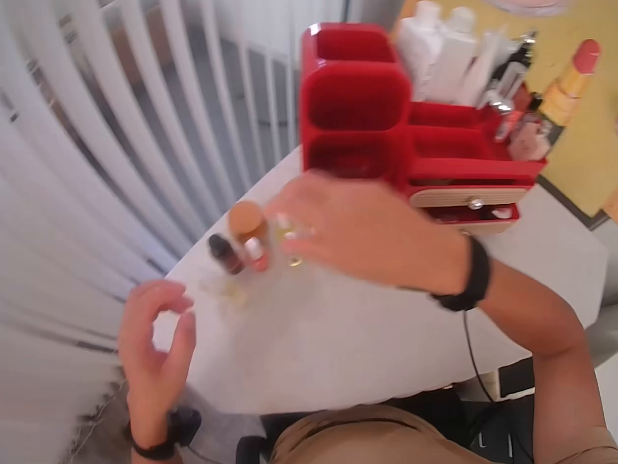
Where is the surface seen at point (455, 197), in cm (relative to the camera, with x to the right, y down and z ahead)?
(19.9, -4.7, 37.4)

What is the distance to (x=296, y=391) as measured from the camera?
15.11 inches

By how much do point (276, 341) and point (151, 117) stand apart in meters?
0.534

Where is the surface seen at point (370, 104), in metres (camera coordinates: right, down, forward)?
(0.065, -0.141, 0.308)

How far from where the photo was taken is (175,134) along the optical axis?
0.664 m

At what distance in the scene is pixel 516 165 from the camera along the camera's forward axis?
0.336 meters

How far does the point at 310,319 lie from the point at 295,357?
0.059 m

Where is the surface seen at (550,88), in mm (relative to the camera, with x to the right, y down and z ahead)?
(637, -391, 543)

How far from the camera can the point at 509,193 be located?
1.224 feet

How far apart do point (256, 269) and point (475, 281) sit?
0.991 feet

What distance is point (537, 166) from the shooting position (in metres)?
0.333

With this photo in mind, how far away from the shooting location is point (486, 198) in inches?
14.85

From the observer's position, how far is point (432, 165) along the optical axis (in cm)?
33.5

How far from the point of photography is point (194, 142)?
0.746 m

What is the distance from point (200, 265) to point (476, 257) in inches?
14.73

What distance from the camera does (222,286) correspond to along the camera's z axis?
42.3 cm
